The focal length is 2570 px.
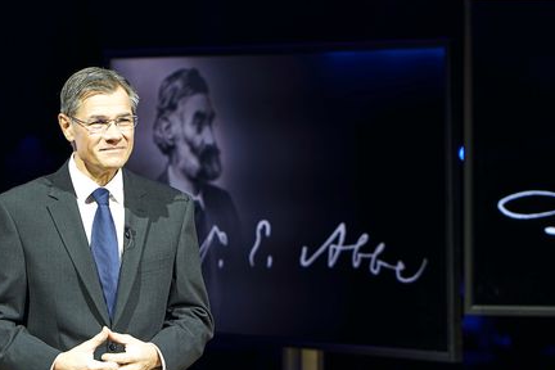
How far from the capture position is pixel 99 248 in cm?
428

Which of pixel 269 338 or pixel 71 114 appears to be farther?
pixel 269 338

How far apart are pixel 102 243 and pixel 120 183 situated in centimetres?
16

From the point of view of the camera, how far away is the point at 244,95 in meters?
6.77

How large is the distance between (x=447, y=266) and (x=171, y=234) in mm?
1874

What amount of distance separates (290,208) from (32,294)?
98.0 inches

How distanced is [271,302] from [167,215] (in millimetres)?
2315

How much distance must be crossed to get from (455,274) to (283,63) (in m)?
0.86

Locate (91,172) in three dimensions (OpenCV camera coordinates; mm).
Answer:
(-315, -21, 4350)

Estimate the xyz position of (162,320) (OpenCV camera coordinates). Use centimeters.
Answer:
(-20, 23, 436)

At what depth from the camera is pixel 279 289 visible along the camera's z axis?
6.69 metres

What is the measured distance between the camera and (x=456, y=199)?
619cm

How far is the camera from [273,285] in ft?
22.0

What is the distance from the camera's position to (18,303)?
4.21m

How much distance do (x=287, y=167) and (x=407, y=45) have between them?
593 millimetres

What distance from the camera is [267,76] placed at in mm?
6712

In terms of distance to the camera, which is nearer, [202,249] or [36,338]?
[36,338]

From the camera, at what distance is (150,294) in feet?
14.1

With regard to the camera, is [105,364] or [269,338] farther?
[269,338]

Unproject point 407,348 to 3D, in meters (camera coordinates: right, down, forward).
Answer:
(0.32, 0.40, 6.24)

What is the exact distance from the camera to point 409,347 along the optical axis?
6.24 meters
